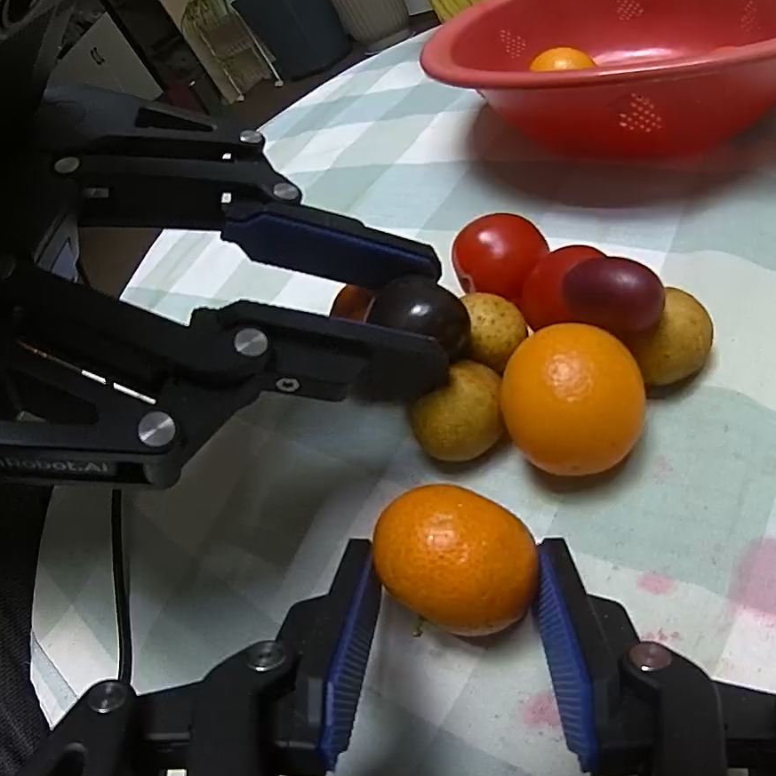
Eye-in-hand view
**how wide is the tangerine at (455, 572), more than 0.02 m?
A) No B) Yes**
B

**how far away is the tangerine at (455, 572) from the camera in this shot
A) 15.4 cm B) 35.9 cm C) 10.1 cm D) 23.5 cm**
C

